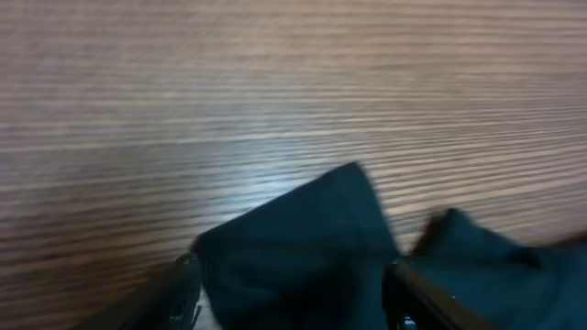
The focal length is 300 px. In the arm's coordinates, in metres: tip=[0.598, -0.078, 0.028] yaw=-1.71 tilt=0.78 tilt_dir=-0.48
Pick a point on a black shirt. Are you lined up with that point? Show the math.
Black shirt: at (307, 234)
Spot straight below the gripper: (269, 265)
Error right in the picture ≈ 0.018 m
Error up in the picture ≈ 0.014 m
Picture right, in the arm's axes = (cos(yaw), sin(yaw)) = (cos(-1.71), sin(-1.71)) = (-0.139, -0.990)
Picture up, in the arm's axes = (-sin(yaw), cos(yaw)) = (0.990, -0.139)
Move = error right × picture right + error up × picture up = 0.018 × (-0.139, -0.990) + 0.014 × (0.990, -0.139) = (0.011, -0.020) m
New position = tip + move = (0.598, -0.078) + (0.011, -0.020) = (0.609, -0.098) m
Length of the move = √(0.011² + (-0.020)²) = 0.023 m
Lined up (within 0.02 m)? 0.023 ≥ 0.02, so no
